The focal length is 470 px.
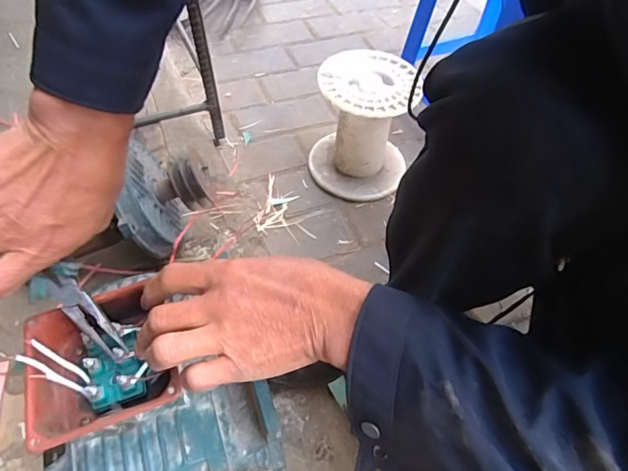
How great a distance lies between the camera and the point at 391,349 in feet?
0.948

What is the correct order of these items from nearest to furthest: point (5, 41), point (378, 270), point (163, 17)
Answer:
point (163, 17) → point (378, 270) → point (5, 41)

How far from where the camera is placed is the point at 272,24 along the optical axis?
1.470 meters

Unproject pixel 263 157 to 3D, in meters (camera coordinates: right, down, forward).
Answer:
(-0.117, -0.184, 1.098)

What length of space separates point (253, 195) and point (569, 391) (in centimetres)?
83.7

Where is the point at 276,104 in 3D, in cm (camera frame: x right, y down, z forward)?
(-9.6, -34.4, 123.3)

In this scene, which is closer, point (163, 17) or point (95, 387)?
point (163, 17)

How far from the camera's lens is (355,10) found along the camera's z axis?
5.165ft

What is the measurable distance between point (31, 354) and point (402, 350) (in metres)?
0.260

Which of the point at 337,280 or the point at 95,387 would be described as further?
the point at 95,387

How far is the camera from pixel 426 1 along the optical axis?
39.39 inches

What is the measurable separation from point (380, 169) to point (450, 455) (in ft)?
2.713

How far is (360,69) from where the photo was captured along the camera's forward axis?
3.021ft

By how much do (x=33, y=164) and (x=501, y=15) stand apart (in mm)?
861

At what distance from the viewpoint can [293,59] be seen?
4.486ft

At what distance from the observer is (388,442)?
0.302m

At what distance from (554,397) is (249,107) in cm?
109.2

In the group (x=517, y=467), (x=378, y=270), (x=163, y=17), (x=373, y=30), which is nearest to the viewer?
(x=517, y=467)

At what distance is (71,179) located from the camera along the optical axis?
32.5cm

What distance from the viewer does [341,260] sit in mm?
922

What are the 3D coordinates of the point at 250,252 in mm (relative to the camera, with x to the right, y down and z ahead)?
(-95, 25, 704)

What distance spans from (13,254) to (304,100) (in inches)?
39.60

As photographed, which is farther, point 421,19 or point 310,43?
point 310,43
